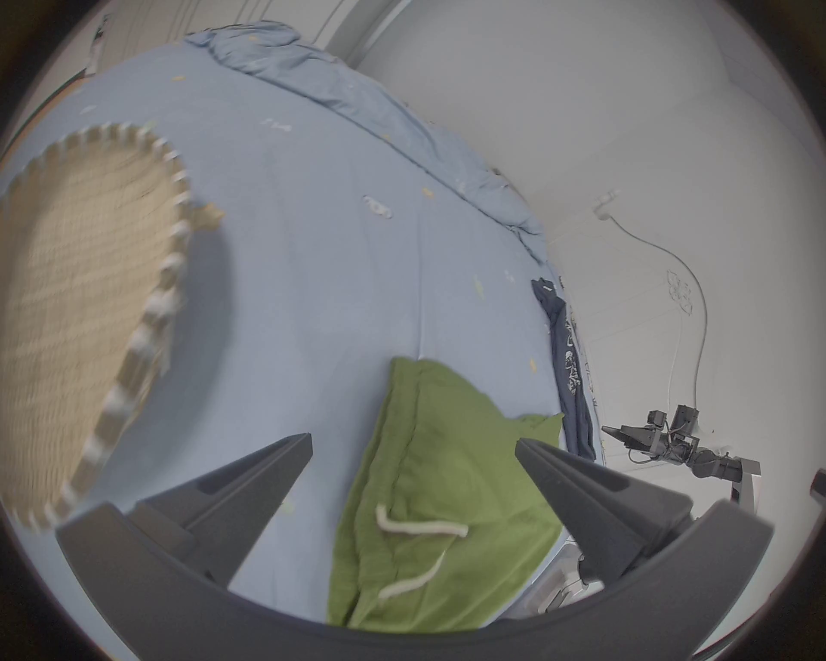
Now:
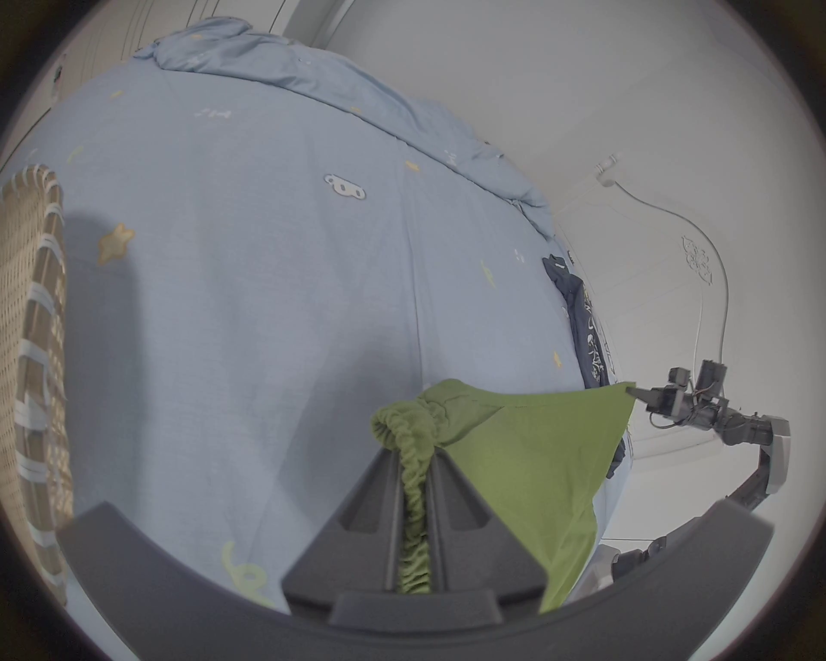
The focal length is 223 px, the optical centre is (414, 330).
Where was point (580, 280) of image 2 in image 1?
[563, 302]
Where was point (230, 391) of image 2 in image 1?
[299, 335]
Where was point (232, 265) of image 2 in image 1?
[302, 254]
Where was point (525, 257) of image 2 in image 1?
[515, 277]
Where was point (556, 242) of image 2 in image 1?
[548, 266]
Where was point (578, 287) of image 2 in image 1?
[561, 308]
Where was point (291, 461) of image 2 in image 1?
[334, 389]
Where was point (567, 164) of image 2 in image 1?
[568, 196]
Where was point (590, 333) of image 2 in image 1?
[569, 350]
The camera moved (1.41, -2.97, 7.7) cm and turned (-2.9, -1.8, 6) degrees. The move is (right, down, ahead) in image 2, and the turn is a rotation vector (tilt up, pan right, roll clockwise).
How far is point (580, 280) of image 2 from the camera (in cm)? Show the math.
Match in image 1: (563, 302)
Lens distortion: too large to triangulate
Depth by eye ≈ 56.2 cm
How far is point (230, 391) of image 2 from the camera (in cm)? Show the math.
Match in image 1: (299, 335)
Lens distortion: too large to triangulate
Depth by eye ≈ 10.4 cm
